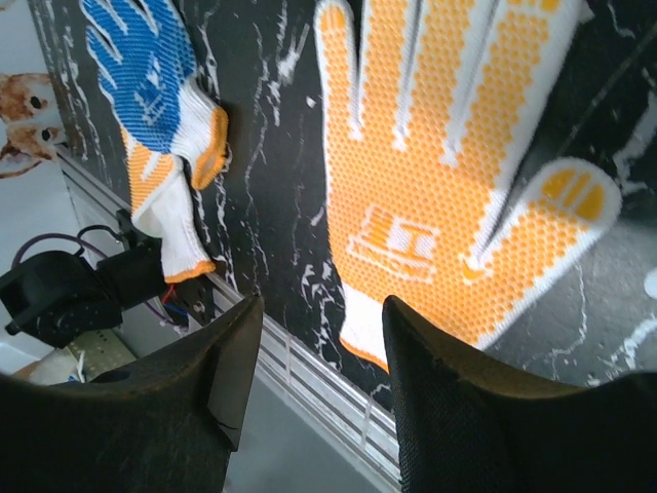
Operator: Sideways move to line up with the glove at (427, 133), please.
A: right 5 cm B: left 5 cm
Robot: A: right 5 cm
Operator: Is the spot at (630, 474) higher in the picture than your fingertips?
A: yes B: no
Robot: B: no
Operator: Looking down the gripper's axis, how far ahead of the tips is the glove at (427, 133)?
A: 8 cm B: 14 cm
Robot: A: 8 cm
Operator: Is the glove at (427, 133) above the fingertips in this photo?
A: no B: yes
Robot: B: yes
